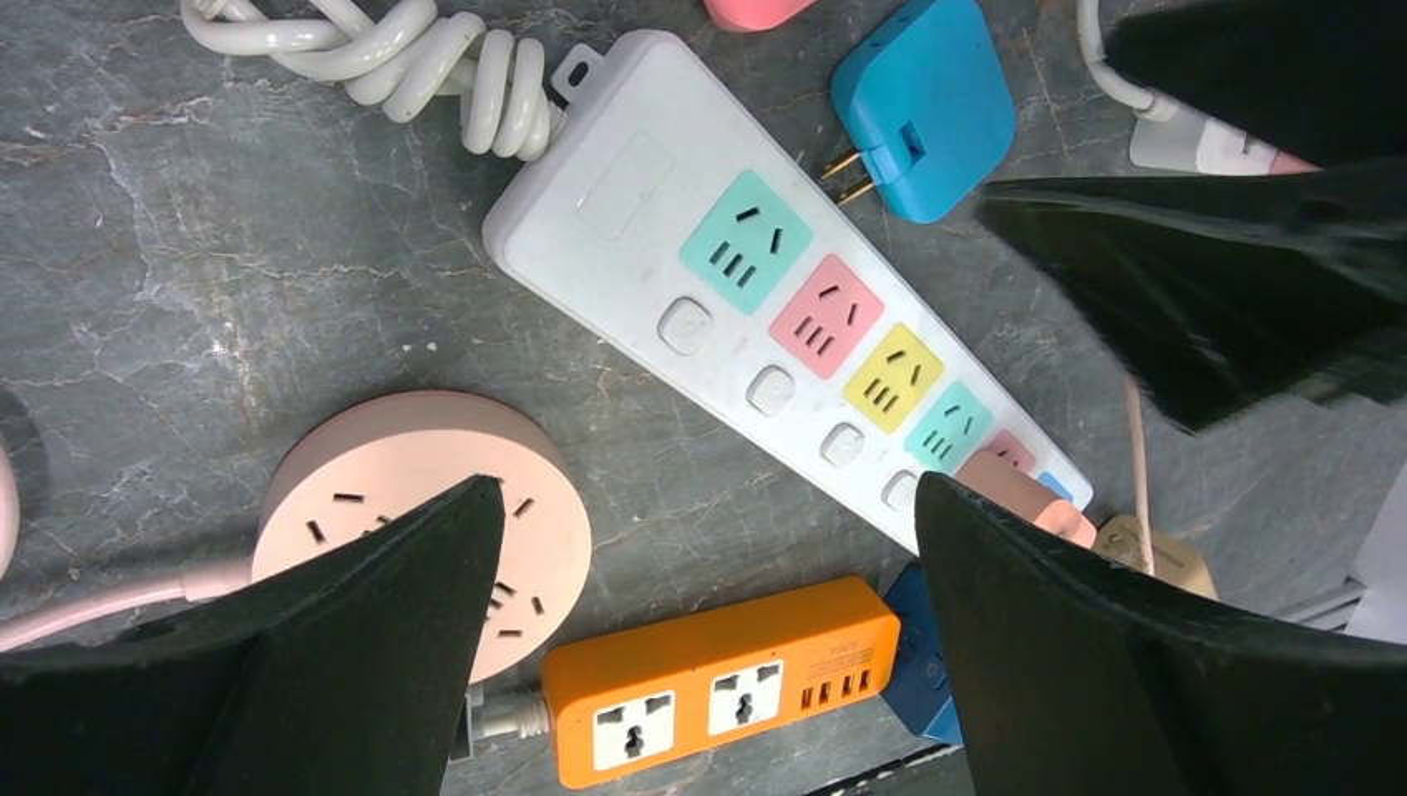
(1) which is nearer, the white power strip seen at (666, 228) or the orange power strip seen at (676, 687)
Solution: The white power strip.
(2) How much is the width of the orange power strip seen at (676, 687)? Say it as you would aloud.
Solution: Six centimetres.
